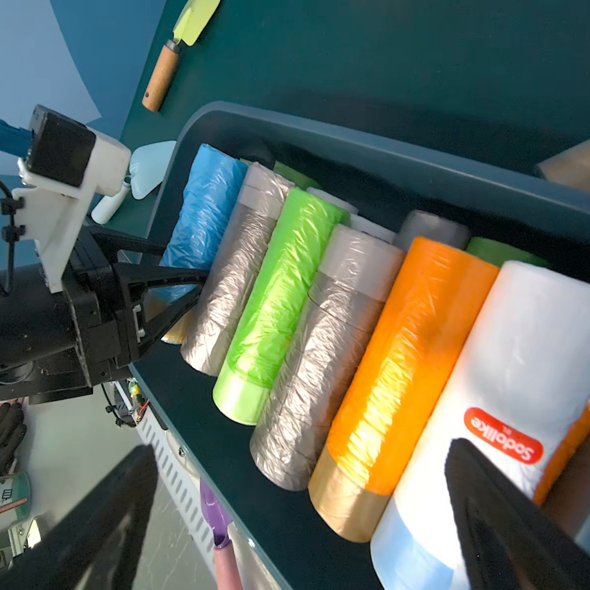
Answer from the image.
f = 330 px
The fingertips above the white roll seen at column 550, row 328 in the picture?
No.
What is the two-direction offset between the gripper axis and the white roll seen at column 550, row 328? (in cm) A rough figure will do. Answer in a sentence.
Pointing the fingers straight at the white roll seen at column 550, row 328 calls for a shift of 10 centimetres right and 2 centimetres up.
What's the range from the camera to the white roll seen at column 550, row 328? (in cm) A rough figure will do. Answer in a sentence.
The distance between the camera and the white roll seen at column 550, row 328 comes out to 13 centimetres.
